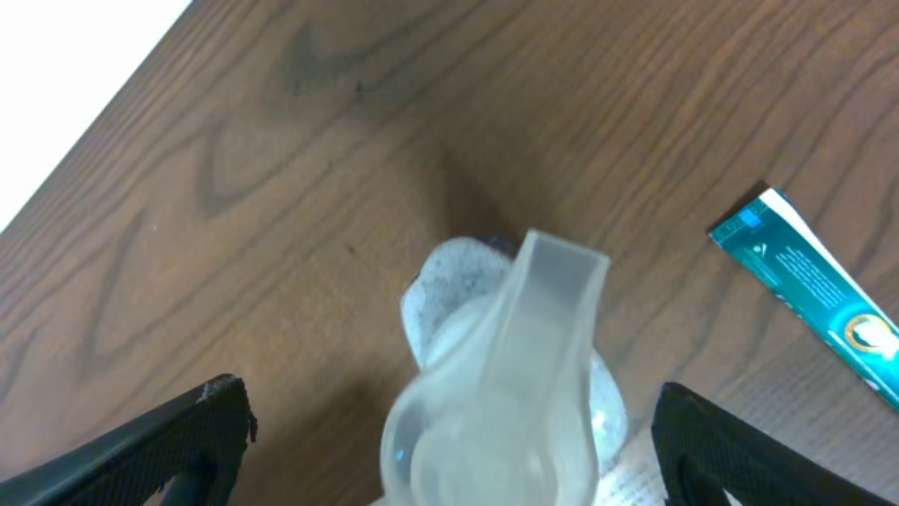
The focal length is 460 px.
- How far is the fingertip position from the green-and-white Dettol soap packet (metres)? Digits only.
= 0.182
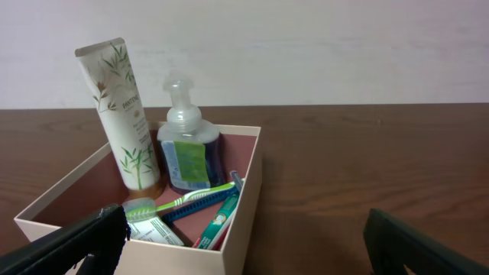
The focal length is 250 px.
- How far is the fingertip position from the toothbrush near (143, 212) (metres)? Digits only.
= 0.218
